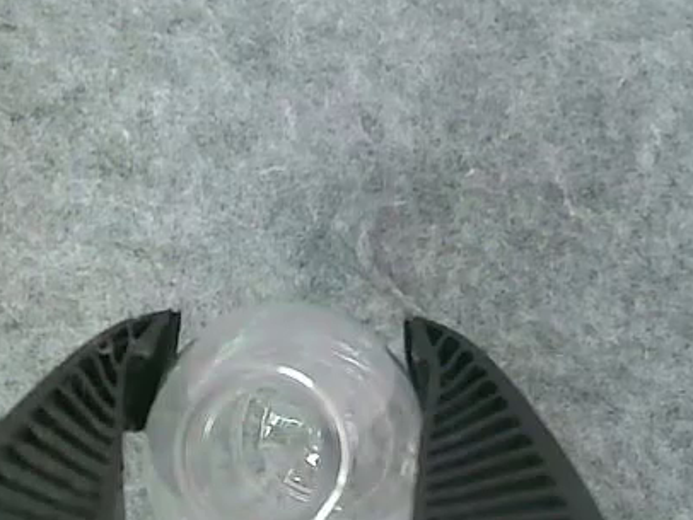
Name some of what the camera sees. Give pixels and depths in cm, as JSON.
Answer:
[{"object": "uncapped bottle", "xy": [280, 450], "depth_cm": 12.6}]

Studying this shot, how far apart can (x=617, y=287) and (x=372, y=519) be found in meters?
0.12

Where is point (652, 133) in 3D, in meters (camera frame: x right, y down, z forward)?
(0.088, -0.037, 0.228)

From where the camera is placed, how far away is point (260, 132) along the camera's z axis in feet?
0.70

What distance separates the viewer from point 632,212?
0.22 m

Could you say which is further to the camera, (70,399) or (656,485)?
(656,485)

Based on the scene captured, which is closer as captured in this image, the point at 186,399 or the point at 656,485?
the point at 186,399

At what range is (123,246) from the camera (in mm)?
206

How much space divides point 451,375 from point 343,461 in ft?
0.07

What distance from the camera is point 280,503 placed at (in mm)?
124

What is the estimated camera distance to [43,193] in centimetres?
20.5

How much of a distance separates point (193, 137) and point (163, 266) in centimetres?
3.8

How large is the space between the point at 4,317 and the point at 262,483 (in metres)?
0.11

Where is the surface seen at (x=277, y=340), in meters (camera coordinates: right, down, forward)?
(-0.012, 0.014, 0.131)

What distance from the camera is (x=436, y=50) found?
224 millimetres

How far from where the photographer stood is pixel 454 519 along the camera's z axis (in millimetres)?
93

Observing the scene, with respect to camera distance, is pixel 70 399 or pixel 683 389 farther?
pixel 683 389

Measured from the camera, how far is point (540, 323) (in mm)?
216
